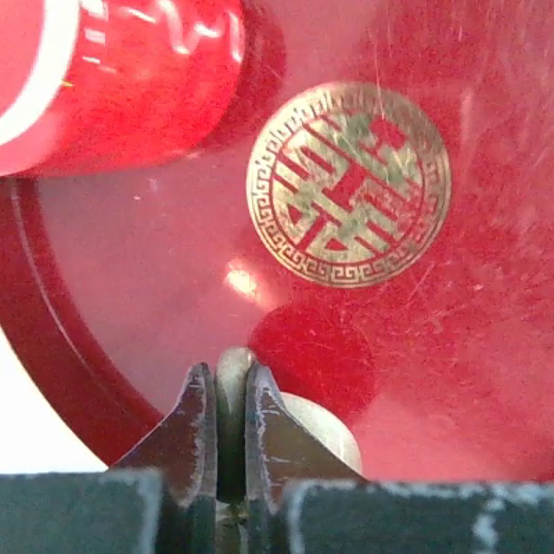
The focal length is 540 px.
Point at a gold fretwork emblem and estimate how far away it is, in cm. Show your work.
Position in the image: (348, 184)
Edges: (349, 82), (349, 287)
Apparent span = 287 − 82 = 205 px
True span ≈ 7.1 cm
Depth = focal length × true span / apparent span = 540 × 7.1 / 205 = 18.7 cm
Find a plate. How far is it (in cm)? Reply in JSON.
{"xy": [486, 378], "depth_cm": 19.7}
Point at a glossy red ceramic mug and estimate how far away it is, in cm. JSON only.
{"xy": [72, 60], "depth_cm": 11.5}
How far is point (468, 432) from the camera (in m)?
0.205
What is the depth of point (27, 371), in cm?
23.1
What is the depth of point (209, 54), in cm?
15.9
